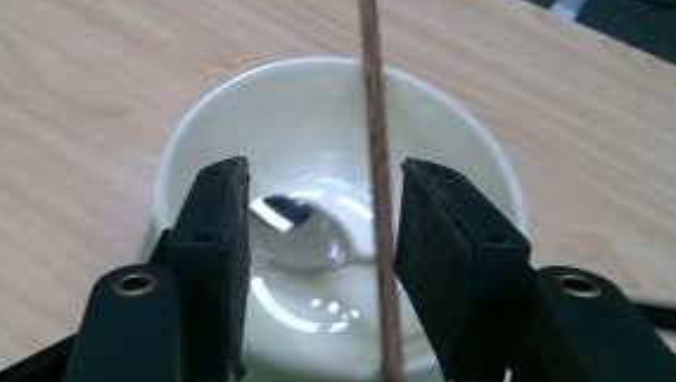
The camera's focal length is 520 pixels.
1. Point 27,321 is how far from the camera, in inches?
7.7 inches from the camera.
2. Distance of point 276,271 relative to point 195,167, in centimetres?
Close to 5.3 centimetres.
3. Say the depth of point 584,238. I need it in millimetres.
That's 264 millimetres.
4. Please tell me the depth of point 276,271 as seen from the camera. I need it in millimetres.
About 203 millimetres from the camera.
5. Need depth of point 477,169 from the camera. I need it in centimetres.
Estimated at 19.6 centimetres.
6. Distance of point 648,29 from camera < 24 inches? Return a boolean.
False
